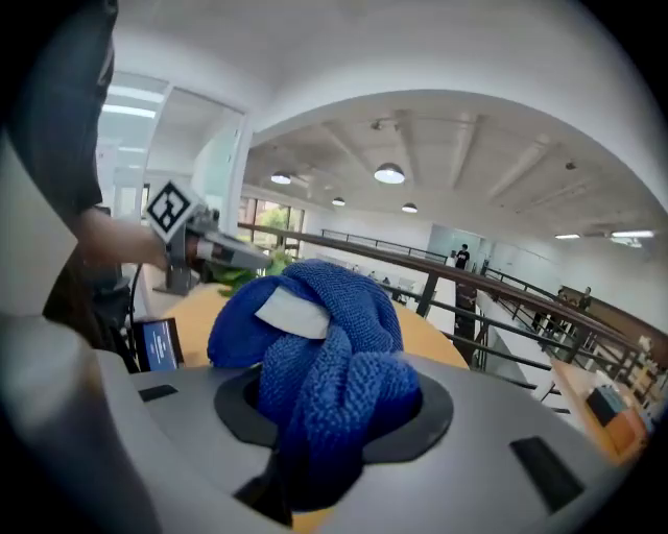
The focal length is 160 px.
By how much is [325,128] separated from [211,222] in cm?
413.1

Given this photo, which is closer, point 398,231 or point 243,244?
point 243,244

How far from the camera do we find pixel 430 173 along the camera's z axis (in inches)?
164.94

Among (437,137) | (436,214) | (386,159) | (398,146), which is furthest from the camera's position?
(436,214)

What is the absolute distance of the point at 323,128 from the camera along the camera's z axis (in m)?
2.899

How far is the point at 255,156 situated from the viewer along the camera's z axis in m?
3.694

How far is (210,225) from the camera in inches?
7.66

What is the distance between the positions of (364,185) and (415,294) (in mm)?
5633

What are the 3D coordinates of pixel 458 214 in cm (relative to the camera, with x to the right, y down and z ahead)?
(433.4, -192.5, 456.5)

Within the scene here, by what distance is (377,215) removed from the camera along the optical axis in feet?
19.239

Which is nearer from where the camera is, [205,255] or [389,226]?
[205,255]

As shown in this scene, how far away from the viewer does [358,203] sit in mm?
5828

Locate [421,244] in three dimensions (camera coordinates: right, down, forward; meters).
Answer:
(3.179, -0.907, 5.406)

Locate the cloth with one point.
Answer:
(318, 349)

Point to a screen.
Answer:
[160, 345]

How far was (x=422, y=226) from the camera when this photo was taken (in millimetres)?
5278

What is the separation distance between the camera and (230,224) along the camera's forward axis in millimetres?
1602

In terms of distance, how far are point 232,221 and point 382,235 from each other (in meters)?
5.361

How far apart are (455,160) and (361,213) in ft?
12.341
